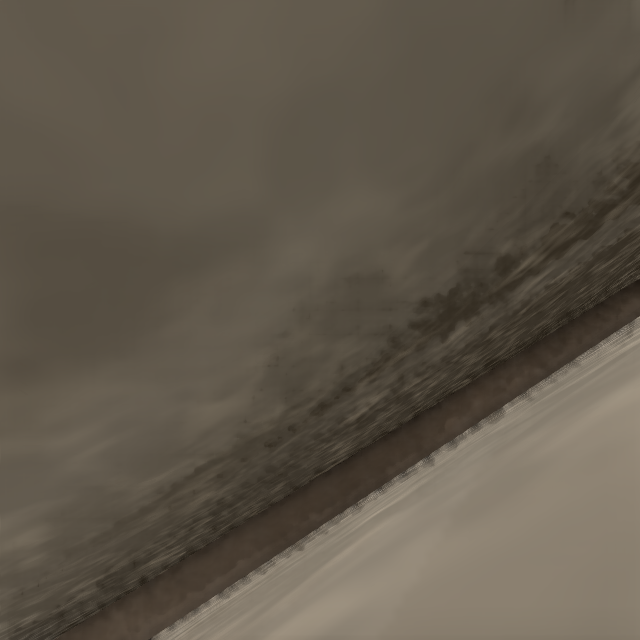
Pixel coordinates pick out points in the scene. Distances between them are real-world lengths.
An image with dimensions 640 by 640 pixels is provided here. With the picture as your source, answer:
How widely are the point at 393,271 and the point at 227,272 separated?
0.11 metres

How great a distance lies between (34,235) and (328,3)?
9.0 centimetres

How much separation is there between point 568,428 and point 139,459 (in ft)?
0.82

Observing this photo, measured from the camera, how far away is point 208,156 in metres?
0.10

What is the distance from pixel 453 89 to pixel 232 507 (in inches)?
25.83

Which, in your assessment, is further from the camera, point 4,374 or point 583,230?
point 583,230

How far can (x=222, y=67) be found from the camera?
8.5 centimetres

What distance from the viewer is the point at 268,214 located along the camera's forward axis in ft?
0.42

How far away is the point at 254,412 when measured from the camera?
0.953 ft

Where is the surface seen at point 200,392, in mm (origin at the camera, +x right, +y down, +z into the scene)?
(-68, 41, 213)

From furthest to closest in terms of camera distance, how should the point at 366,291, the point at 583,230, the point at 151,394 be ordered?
the point at 583,230, the point at 366,291, the point at 151,394

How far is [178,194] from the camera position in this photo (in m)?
0.10

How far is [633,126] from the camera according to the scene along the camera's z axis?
232 mm

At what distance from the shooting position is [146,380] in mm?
173

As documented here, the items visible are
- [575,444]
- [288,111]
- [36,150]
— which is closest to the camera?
[575,444]

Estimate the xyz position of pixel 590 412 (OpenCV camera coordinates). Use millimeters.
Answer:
(54, 19, 75)

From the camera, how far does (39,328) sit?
11.7 centimetres

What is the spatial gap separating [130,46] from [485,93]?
0.12 meters

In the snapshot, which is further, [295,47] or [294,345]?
[294,345]

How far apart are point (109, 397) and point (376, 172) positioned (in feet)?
0.49

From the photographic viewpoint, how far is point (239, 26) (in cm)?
8.0

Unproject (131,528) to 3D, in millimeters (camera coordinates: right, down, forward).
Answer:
(-191, 211, 379)

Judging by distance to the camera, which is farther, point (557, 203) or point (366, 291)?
point (557, 203)
